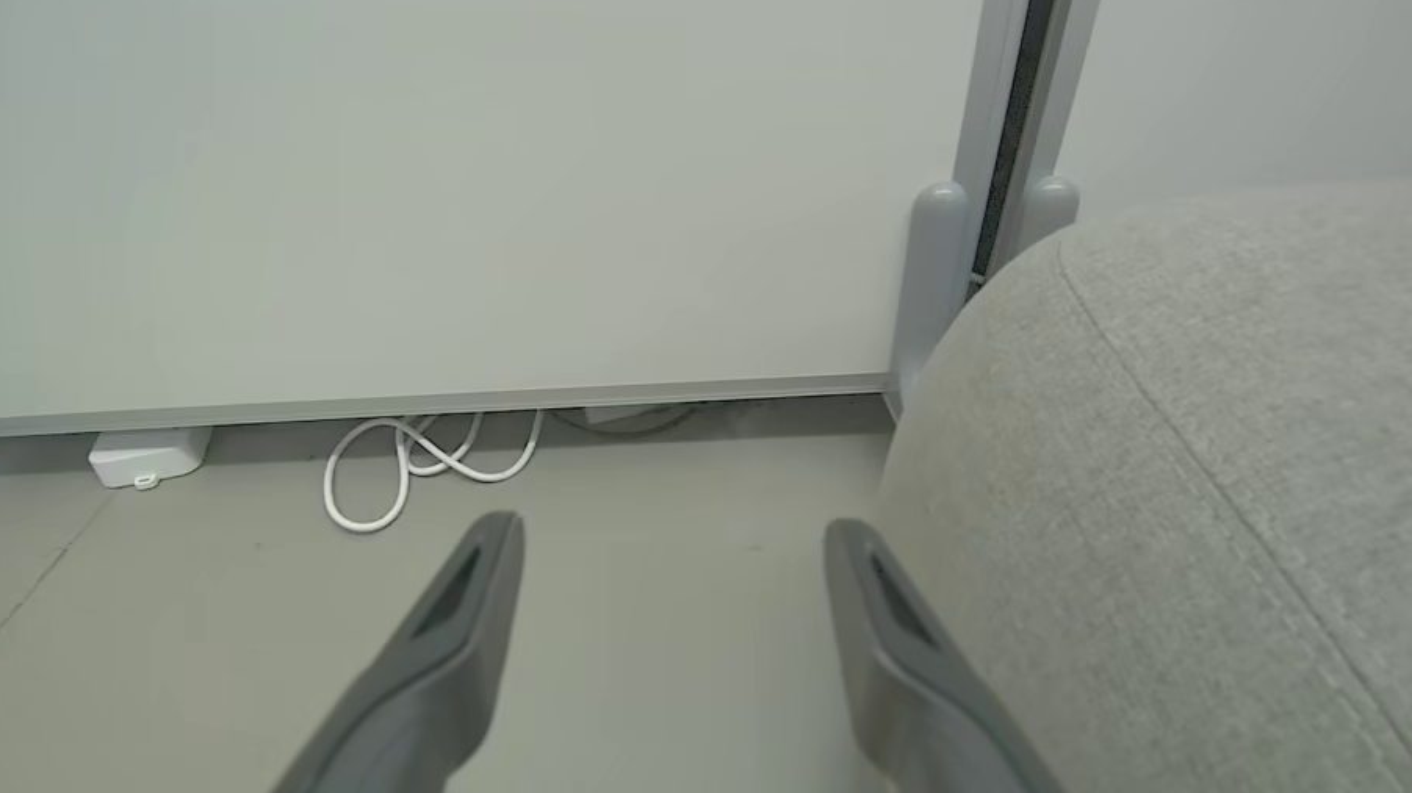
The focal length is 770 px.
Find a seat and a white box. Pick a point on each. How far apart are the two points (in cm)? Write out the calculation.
Seat: pixel (1326, 490), depth ≈ 15.6 cm
White box: pixel (147, 455), depth ≈ 71.8 cm
Gap across the image ≈ 64.6 cm
Depth gap = 71.8 − 15.6 = 56.2 cm
Distance = √(gap across the image² + depth gap²) = √(64.6² + 56.2²) = 85.6 cm
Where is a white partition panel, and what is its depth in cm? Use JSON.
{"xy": [390, 161], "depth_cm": 53.6}
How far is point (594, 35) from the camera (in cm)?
48.5
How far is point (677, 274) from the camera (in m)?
0.60
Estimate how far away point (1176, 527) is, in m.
0.17
